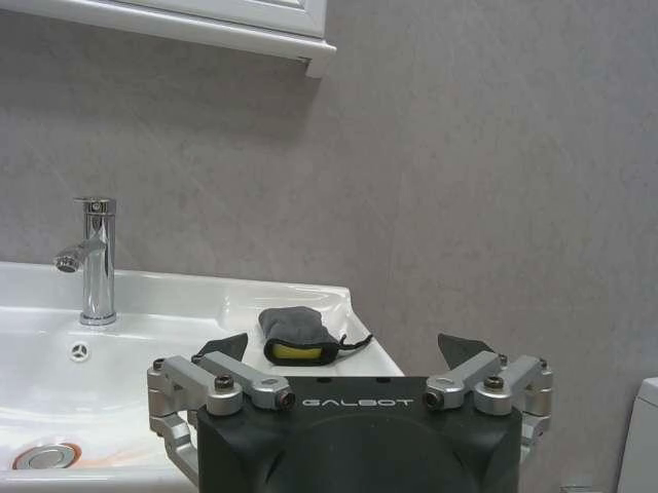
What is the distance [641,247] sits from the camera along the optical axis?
0.850m

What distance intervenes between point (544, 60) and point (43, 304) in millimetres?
993

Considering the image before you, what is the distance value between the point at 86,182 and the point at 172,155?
14.4cm

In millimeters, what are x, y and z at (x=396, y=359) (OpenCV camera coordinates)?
(143, 218, 792)

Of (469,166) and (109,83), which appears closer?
(109,83)

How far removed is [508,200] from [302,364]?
0.532 metres

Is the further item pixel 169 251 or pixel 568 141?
pixel 568 141

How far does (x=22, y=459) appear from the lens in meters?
0.482

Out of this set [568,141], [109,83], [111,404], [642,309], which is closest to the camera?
[111,404]

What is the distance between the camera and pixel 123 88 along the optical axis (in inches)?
25.59

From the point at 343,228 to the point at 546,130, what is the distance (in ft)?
1.471

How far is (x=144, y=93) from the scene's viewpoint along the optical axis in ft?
2.154

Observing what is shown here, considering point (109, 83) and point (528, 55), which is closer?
point (109, 83)

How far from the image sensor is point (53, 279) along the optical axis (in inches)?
25.35

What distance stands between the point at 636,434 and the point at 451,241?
1.986 feet

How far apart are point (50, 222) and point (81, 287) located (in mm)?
120

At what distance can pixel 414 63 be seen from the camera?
0.726 m

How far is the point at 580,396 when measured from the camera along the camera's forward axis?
869mm

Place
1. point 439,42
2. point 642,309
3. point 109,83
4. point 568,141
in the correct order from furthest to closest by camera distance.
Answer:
1. point 642,309
2. point 568,141
3. point 439,42
4. point 109,83

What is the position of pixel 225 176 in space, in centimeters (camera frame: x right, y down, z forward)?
(-17.0, -12.7, 69.4)

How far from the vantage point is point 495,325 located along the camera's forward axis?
0.816 meters

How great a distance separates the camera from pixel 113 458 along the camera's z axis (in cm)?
49.0

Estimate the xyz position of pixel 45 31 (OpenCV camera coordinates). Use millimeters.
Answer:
(-435, -342, 622)
